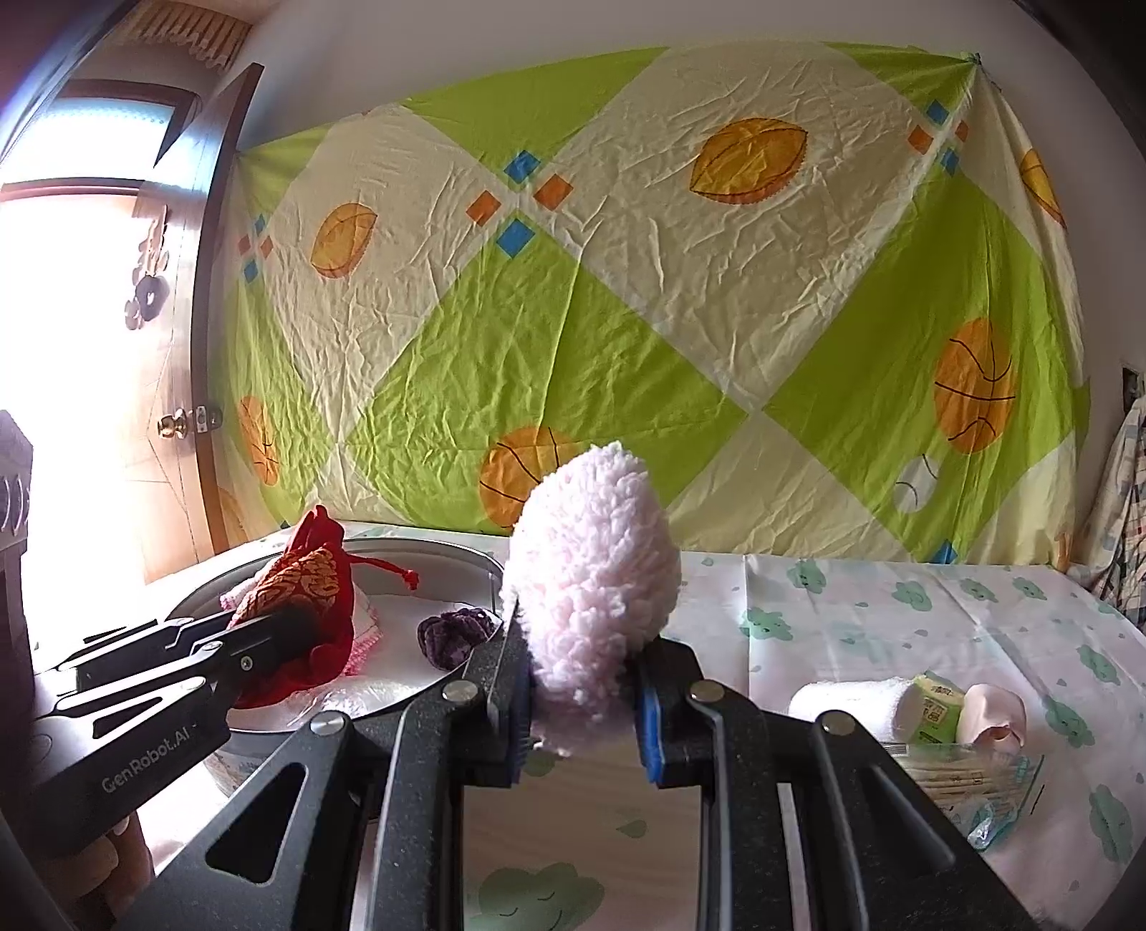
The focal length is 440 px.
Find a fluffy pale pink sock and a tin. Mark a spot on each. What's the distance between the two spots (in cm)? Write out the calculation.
Fluffy pale pink sock: pixel (594, 573), depth: about 9.6 cm
Tin: pixel (458, 551), depth: about 35.4 cm
Offset in the image plane: about 10.7 cm
Depth offset = 35.4 - 9.6 = 25.8 cm
Straight-line distance = sqrt(offset in the image plane^2 + depth offset^2) = sqrt(10.7^2 + 25.8^2) = 27.9 cm
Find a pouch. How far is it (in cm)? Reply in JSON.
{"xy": [309, 581], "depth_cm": 15.1}
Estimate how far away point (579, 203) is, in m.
0.415
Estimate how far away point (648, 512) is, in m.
0.106
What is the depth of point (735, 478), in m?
0.467
